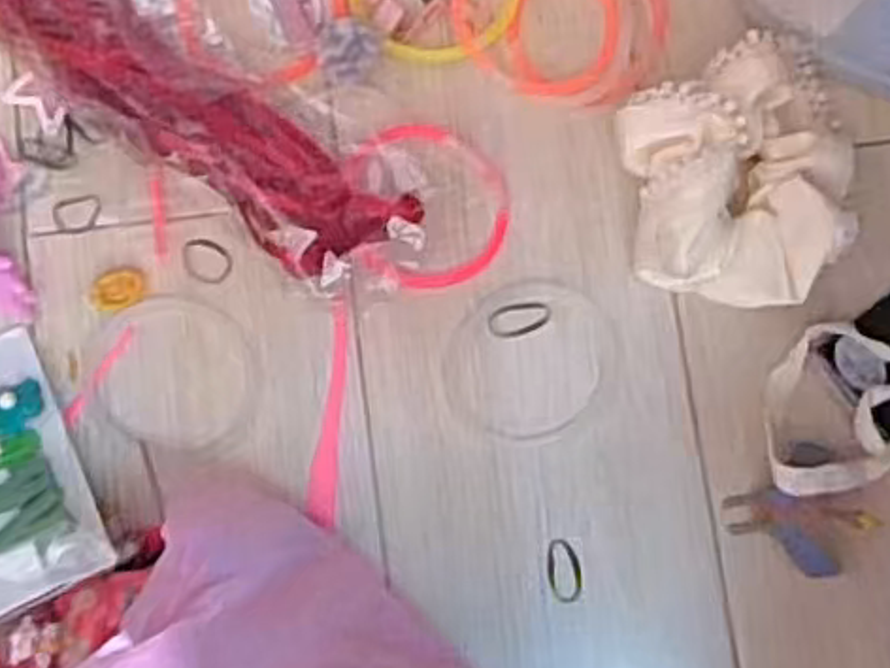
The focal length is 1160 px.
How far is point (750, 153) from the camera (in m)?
0.44
